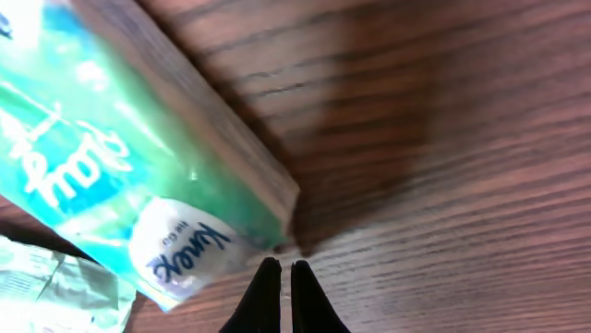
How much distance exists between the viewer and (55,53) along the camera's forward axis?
60mm

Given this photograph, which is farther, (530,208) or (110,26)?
(530,208)

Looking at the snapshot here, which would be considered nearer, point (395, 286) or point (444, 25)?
point (444, 25)

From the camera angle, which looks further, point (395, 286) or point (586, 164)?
point (395, 286)

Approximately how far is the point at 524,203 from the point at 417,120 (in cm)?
4.0

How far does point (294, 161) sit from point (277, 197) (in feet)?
0.042

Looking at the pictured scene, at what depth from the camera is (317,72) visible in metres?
0.076

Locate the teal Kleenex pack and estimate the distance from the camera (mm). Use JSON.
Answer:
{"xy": [120, 177], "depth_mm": 69}

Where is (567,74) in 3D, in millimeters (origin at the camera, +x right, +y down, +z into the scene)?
(63, -21, 68)

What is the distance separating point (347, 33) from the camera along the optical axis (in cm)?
7.1

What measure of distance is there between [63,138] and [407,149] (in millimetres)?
84

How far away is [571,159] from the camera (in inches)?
3.00

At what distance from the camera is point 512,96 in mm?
72

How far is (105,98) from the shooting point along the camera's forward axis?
0.063 metres

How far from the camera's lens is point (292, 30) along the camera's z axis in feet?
0.237

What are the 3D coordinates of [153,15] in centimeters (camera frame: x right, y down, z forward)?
(-3.5, -3.8, 7.5)

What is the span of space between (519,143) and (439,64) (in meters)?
0.030

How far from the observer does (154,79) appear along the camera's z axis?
0.066 m
